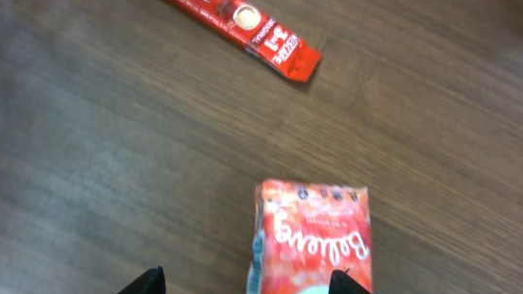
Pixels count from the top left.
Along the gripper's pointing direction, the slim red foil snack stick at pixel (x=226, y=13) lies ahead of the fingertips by 5.8 in.
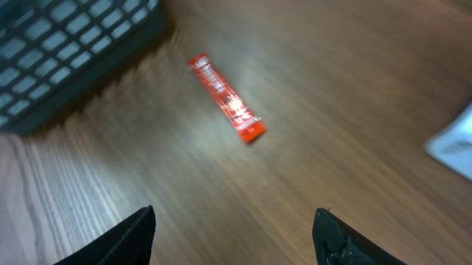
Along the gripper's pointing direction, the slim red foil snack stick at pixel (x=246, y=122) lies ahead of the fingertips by 8.5 in.
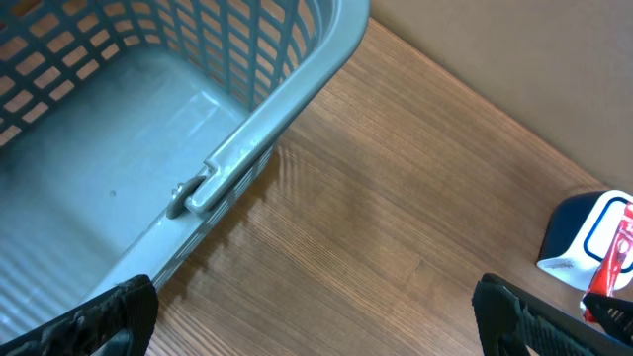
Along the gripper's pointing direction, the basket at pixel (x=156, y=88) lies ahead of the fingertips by 13.5 in.
